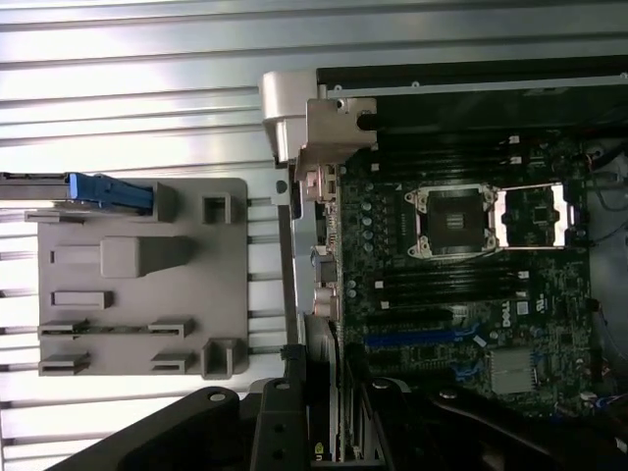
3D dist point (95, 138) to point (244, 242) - 19.4 centimetres.
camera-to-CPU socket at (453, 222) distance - 39.3 centimetres.
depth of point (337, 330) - 14.8 centimetres.
